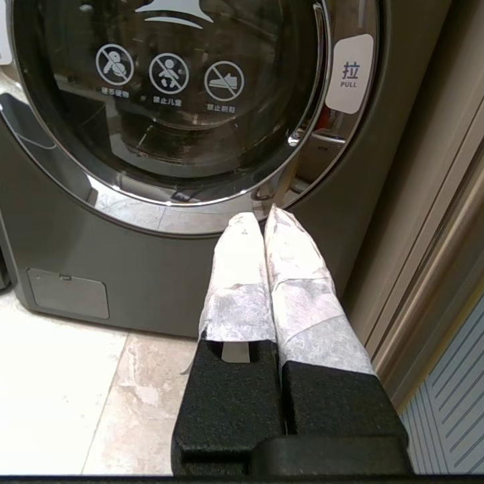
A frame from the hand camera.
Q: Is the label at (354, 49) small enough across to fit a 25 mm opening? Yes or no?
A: No
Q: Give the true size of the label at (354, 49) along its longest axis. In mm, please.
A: Roughly 96 mm
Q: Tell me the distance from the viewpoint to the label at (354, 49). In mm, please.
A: Roughly 555 mm
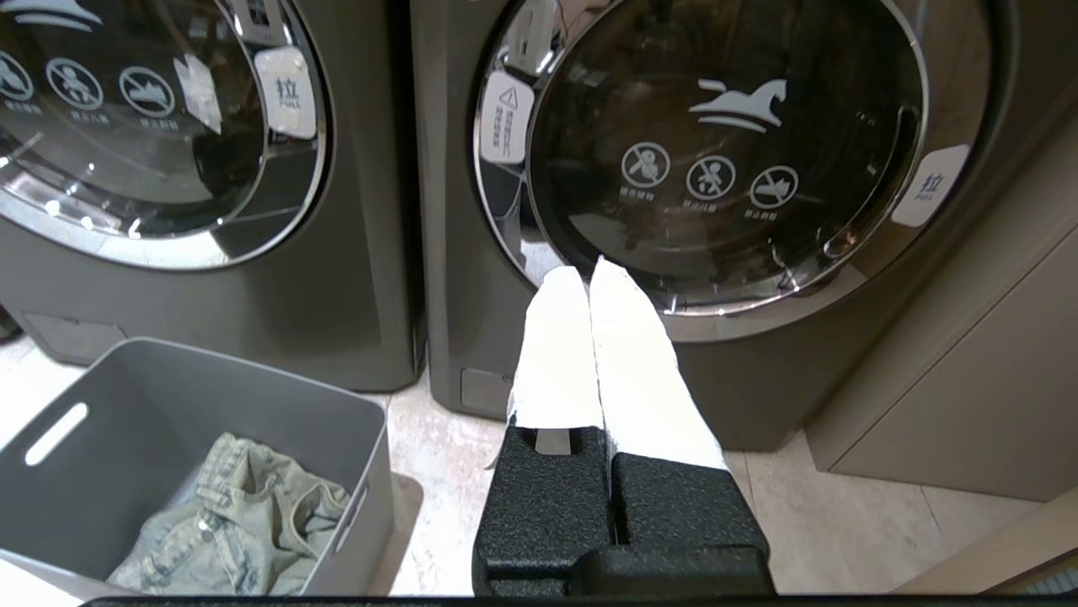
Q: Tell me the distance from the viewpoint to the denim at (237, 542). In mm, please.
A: Roughly 720 mm
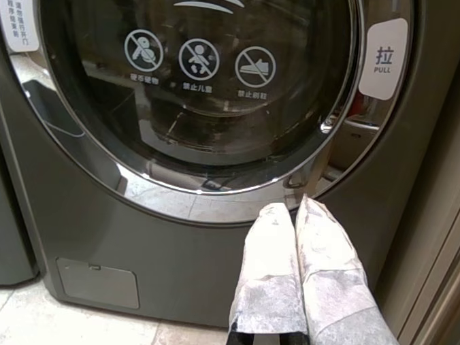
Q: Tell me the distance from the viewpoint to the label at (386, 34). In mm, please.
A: Roughly 550 mm
